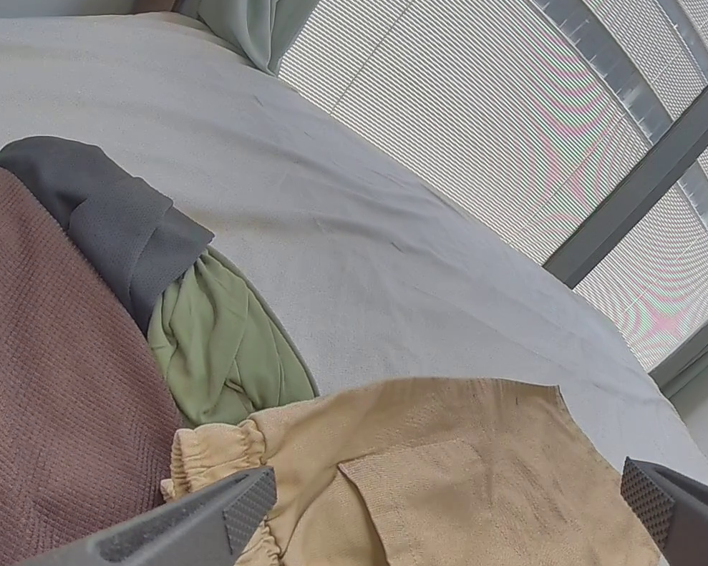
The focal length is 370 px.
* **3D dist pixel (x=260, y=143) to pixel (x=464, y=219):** 0.682 m
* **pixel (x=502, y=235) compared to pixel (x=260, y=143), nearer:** pixel (x=260, y=143)
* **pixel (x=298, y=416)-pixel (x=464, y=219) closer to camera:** pixel (x=298, y=416)
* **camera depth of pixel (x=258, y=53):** 0.877 m
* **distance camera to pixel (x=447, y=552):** 0.178 m
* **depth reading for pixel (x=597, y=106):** 1.054 m
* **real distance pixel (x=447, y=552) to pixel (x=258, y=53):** 1.064 m
